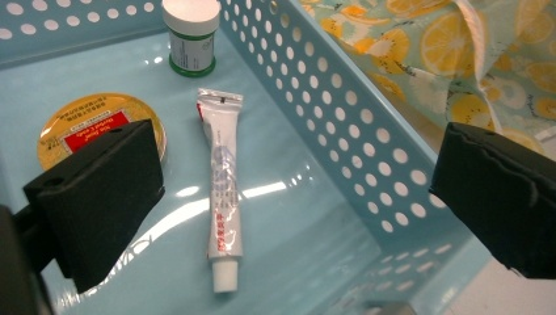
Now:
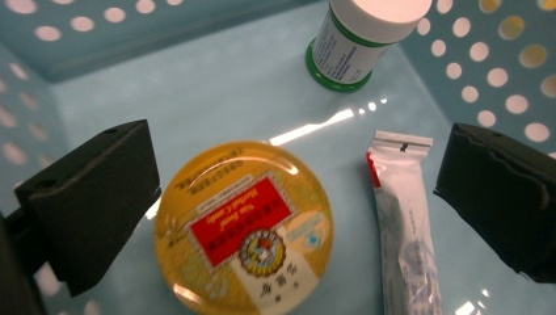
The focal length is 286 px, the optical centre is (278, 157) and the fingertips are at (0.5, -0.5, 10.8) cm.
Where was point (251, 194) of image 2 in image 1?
[108, 121]
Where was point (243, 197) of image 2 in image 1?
[103, 122]
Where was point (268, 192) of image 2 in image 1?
[120, 119]
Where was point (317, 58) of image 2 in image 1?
[172, 56]
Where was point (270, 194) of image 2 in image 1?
[122, 120]
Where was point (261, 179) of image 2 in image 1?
[117, 112]
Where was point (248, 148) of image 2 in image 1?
[110, 96]
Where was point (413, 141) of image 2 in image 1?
[229, 96]
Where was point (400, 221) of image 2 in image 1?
[212, 136]
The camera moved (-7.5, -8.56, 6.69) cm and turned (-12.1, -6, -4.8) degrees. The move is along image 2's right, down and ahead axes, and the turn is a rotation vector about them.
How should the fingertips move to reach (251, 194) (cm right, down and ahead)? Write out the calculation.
Match in image 1: (108, 121)
Lens distortion: small
Corrected for the turn = (108, 121) rotated by (12.1, 6, 4.8) degrees = (145, 48)
Shift in y = 48 - 194 = -146 px
Pixels from centre = 48 - 157 = -109 px
Depth = (focal length * move down - pixels from centre * move ahead) / shift = (286 * (-8.56) - (-109) * 6.69) / (-146) = (-2448.16 - (-729.21)) / (-146) = -1718.95 / (-146) = 11.8 cm
Right of the camera = (x - centre x) * depth / focal length = (251 - 278) * 11.8 / 286 = -1.1 cm
Down from the camera = (y - centre y) * depth / focal length = (194 - 157) * 11.8 / 286 = 1.5 cm
Offset = (right, down, depth) - fingertips = (-1.1, 1.5, 11.8) - (0.5, -0.5, 10.8) = (-1.6, 2.0, 1.0) cm
Between the fingers? no
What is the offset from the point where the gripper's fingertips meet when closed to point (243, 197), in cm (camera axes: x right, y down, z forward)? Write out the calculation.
Match in image 1: (103, 122)
Lens distortion: small
Corrected for the turn = (103, 122) rotated by (12.1, 6, 4.8) degrees = (140, 48)
Shift in y = 48 - 197 = -149 px
Pixels from centre = 48 - 157 = -109 px
Depth = (focal length * move down - pixels from centre * move ahead) / shift = (286 * (-8.56) - (-109) * 6.69) / (-149) = (-2448.16 - (-729.21)) / (-149) = -1718.95 / (-149) = 11.5 cm
Right of the camera = (x - centre x) * depth / focal length = (243 - 278) * 11.5 / 286 = -1.4 cm
Down from the camera = (y - centre y) * depth / focal length = (197 - 157) * 11.5 / 286 = 1.6 cm
Offset = (right, down, depth) - fingertips = (-1.4, 1.6, 11.5) - (0.5, -0.5, 10.8) = (-1.9, 2.1, 0.7) cm
Between the fingers? no
